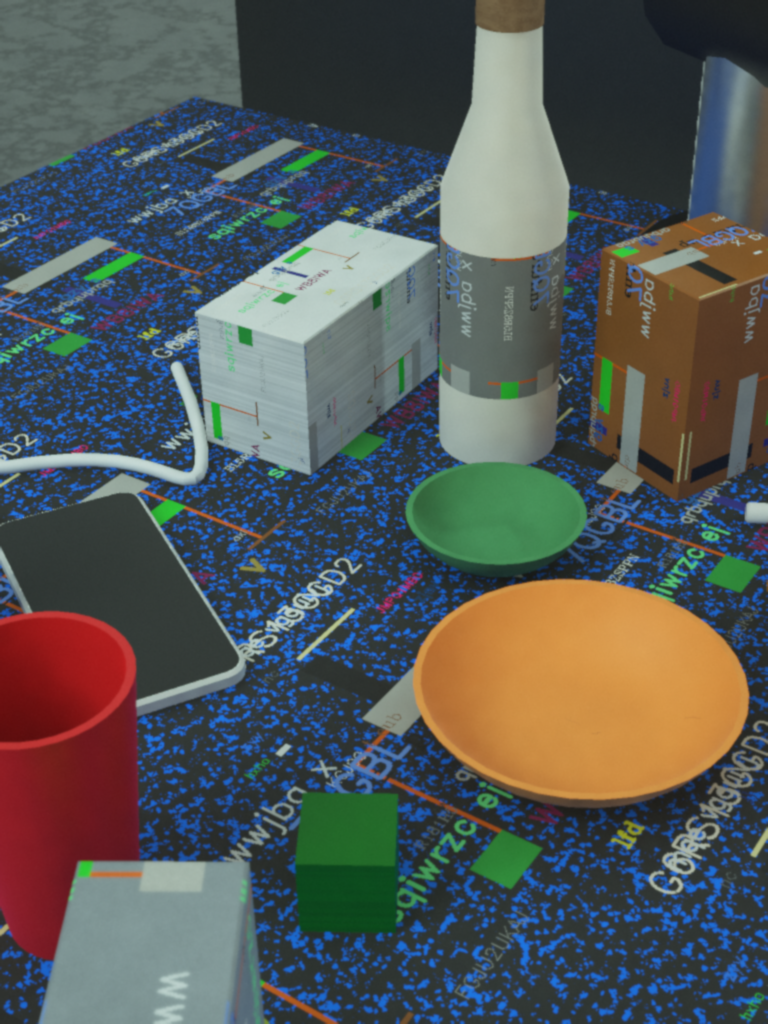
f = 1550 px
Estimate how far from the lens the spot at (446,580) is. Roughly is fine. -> 701 mm
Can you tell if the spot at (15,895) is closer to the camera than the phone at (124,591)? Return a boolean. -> true
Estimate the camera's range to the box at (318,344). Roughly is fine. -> 743 mm
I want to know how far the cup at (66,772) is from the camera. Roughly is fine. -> 471 mm
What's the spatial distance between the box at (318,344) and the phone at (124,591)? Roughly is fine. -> 154 mm
